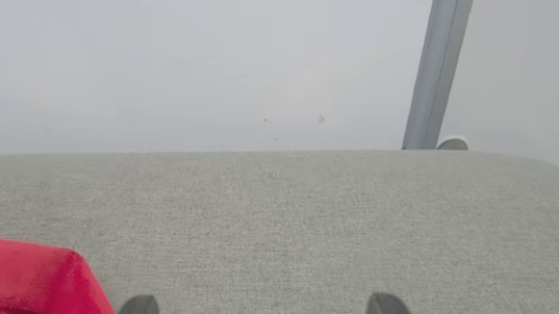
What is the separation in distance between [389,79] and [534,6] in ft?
0.63

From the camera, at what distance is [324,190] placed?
38.7 centimetres

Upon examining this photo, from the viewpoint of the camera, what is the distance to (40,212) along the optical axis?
33.9cm

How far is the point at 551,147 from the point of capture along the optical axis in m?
0.74

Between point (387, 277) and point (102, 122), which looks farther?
point (102, 122)

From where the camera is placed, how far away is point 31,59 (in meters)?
0.53

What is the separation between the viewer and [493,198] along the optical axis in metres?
0.40

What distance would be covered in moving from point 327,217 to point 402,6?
0.971 feet

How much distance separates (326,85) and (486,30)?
0.21 metres

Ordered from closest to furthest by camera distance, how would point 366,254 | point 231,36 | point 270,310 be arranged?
point 270,310
point 366,254
point 231,36

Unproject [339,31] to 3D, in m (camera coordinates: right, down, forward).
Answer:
(0.062, -0.128, 0.562)

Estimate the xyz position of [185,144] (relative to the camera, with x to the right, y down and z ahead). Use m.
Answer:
(-0.109, -0.014, 0.603)

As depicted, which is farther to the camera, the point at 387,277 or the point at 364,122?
the point at 364,122

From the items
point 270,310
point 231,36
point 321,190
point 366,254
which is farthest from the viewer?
point 231,36

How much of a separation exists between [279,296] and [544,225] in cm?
20.8

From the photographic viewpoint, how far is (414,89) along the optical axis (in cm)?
61.2

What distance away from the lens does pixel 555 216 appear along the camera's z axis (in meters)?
0.38

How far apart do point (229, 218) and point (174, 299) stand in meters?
0.08

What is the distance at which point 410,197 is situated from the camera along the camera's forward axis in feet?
1.27

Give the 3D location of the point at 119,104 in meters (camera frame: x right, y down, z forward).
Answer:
(-0.176, -0.057, 0.569)

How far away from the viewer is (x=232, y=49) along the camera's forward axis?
556mm

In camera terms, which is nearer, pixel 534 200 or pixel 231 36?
pixel 534 200

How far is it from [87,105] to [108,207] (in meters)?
0.25
